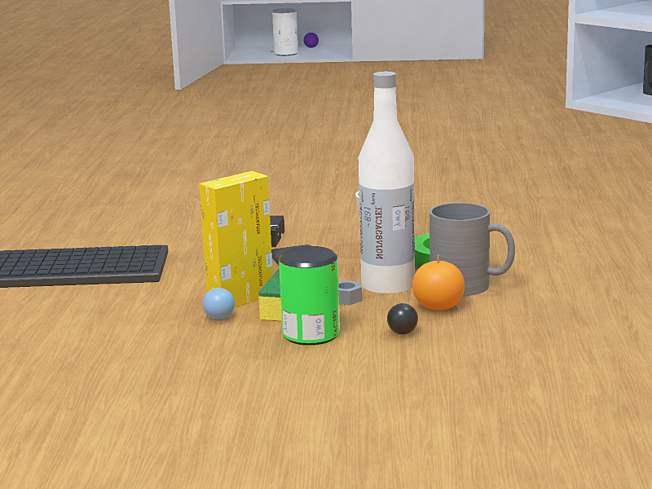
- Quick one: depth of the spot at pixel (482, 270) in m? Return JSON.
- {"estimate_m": 1.75}
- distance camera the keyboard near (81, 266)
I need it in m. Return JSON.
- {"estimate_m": 1.87}
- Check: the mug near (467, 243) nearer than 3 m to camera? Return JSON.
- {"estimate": true}
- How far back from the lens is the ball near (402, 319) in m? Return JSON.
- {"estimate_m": 1.61}
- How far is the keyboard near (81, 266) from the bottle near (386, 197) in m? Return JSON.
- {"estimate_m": 0.47}
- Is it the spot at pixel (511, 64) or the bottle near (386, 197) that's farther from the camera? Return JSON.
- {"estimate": "spot at pixel (511, 64)"}
